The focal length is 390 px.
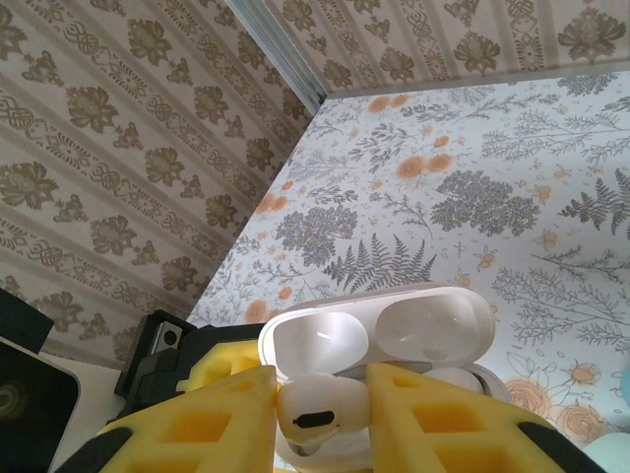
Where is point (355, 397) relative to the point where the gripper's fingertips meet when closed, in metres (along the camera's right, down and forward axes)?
(0.007, -0.001, -0.012)

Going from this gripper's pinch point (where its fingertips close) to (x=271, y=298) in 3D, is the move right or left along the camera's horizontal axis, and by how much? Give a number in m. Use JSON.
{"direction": "left", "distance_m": 0.070}

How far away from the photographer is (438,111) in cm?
57.3

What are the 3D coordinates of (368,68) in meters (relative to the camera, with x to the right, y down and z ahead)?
(0.094, -0.309, 0.706)

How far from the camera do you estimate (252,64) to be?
2.407 feet

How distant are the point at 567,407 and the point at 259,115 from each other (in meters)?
0.674

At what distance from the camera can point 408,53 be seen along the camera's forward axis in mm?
630

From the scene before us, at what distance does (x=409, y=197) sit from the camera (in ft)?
1.696

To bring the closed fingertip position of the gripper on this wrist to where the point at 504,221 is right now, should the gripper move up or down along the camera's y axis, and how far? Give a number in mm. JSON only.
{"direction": "up", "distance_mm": 52}

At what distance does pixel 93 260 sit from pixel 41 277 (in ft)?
0.231

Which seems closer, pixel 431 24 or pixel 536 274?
pixel 536 274

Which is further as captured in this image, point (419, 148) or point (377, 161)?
point (377, 161)

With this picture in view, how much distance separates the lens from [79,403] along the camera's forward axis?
12.8 cm

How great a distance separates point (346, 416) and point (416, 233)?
41.8 cm

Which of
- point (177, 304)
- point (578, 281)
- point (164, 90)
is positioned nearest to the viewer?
point (578, 281)

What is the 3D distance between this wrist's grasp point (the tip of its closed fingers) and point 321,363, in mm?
6

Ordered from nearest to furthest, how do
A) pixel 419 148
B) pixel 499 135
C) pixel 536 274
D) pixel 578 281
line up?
pixel 578 281
pixel 536 274
pixel 499 135
pixel 419 148

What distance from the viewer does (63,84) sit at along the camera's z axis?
1.761 ft

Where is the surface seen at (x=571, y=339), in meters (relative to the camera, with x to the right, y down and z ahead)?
(0.219, 0.089, 0.329)

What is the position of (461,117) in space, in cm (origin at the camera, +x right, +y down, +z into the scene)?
(20.3, -16.7, 54.1)

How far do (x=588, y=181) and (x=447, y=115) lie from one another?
0.224m

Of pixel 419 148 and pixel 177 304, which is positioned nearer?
pixel 419 148

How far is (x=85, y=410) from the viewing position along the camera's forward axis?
128mm

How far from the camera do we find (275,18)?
710 mm

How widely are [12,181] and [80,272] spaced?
0.519 ft

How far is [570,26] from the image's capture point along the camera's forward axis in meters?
0.466

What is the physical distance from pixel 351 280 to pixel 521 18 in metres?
0.400
